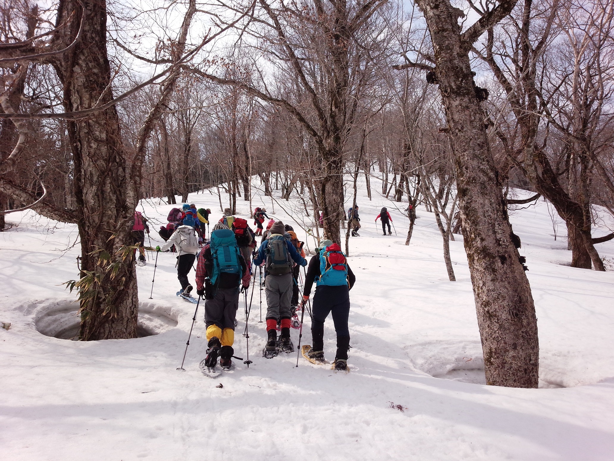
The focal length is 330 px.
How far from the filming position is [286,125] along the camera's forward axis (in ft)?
44.3

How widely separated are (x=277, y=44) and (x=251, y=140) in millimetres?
16790

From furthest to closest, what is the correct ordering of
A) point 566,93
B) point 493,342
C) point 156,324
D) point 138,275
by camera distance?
point 566,93
point 138,275
point 156,324
point 493,342

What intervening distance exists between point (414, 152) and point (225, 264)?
20.2 feet

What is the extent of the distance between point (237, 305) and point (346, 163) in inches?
272

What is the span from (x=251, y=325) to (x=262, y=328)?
240mm

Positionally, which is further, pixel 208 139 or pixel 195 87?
pixel 208 139

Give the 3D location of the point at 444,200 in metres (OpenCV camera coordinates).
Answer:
(5.22, -1.14, 12.43)

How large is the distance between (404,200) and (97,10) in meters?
31.1

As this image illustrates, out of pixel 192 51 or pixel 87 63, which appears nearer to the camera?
pixel 192 51

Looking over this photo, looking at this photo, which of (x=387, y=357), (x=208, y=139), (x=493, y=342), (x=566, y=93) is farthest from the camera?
(x=208, y=139)

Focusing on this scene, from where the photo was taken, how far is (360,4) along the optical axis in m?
7.30

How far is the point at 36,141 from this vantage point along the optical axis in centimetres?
834

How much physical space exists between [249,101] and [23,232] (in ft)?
36.1

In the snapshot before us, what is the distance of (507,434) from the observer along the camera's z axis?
2.77 metres

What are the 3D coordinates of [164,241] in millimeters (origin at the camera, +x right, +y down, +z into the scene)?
(-6281, 477, 14430)

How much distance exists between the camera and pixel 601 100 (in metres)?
10.1

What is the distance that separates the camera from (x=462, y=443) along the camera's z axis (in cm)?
271

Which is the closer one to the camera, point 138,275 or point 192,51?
point 192,51

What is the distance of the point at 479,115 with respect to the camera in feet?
13.0

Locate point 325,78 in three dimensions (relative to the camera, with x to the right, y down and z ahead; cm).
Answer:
(51, -413, 892)

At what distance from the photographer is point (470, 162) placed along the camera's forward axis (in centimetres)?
392

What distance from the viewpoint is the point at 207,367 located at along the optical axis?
403 cm
